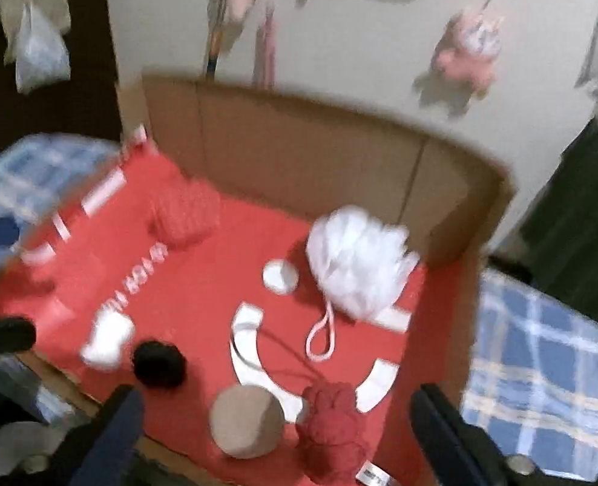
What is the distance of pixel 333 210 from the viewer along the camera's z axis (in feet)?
1.186

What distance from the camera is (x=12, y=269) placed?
0.244 metres

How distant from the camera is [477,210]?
0.957 ft

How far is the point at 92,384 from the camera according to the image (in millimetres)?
236

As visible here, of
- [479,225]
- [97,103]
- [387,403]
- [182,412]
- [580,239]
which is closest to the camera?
[182,412]

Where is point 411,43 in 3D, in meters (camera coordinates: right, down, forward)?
(0.347, -0.615, 0.979)

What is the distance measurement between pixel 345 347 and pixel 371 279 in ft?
0.202

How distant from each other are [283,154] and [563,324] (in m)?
0.339

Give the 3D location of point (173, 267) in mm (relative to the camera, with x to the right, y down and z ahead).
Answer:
(-116, 21, 329)

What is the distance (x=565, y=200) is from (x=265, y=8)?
1.126 m

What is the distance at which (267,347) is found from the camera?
11.04 inches

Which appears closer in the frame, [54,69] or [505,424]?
[505,424]

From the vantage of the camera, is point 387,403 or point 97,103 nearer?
point 387,403

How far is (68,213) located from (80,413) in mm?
184

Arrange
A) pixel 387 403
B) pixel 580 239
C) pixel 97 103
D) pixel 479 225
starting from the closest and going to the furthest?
pixel 387 403 < pixel 479 225 < pixel 580 239 < pixel 97 103

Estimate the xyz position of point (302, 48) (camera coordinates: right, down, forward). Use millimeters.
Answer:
(22, -653, 1123)

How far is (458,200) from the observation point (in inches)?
11.57

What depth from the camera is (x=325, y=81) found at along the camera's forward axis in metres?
1.182

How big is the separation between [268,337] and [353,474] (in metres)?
0.128

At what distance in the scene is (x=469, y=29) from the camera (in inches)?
31.98

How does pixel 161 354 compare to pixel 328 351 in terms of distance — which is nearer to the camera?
pixel 161 354

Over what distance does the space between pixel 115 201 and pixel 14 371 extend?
0.195 meters

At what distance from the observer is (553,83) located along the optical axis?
848 mm
